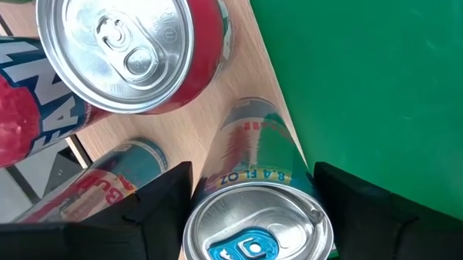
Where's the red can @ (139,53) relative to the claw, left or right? Left.
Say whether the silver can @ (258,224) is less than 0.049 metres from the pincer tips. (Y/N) Y
